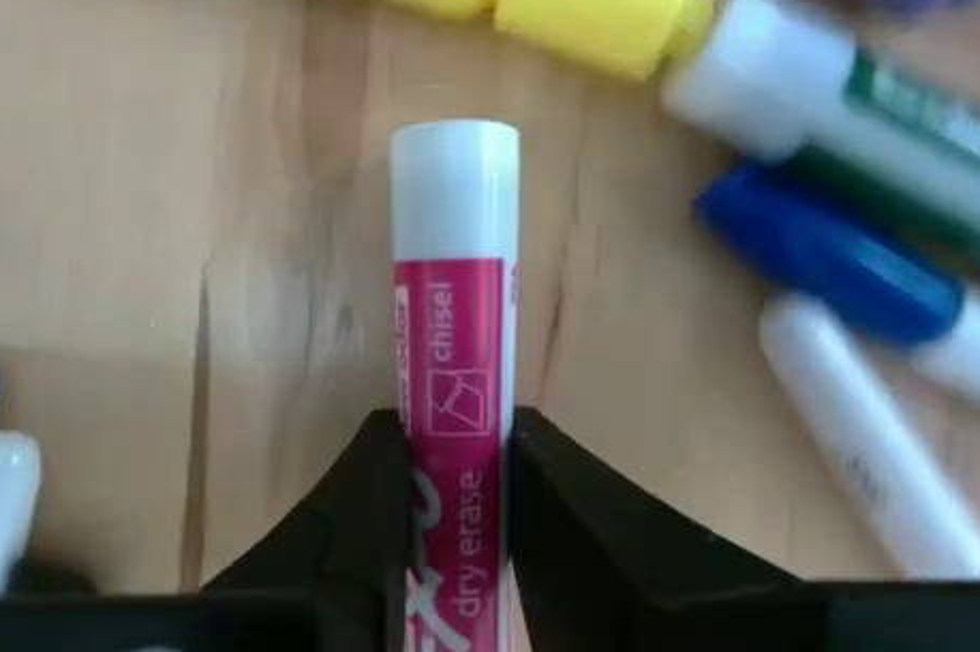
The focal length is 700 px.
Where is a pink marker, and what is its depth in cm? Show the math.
Location: (454, 358)
Edges: (401, 420), (512, 420)
Size in pixels = 512 − 401 = 111 px
Real size ≈ 1.5 cm
Depth = focal length × real size ÷ size in pixels = 700 × 1.5 ÷ 111 = 9.5 cm
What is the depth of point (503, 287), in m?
0.09
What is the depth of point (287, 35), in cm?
10.6
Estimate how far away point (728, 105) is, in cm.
9.4
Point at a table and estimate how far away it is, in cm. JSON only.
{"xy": [41, 80], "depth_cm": 10.7}
